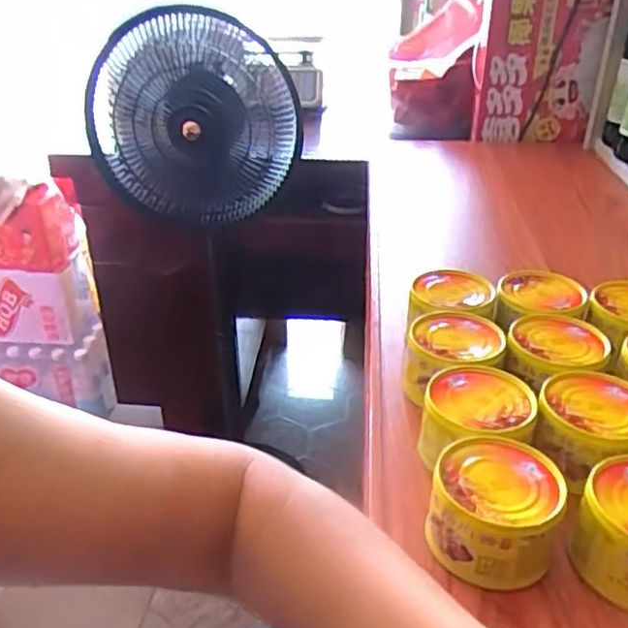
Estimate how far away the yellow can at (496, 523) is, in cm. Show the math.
Opposite edges: (496, 436), (496, 590)
True size ≈ 8.8 cm
Size in pixels = 590 − 436 = 154 px
Focal length ≈ 660 px
Distance from the camera = focal length × true size ÷ size in pixels = 660 × 8.8 ÷ 154 = 37.7 cm
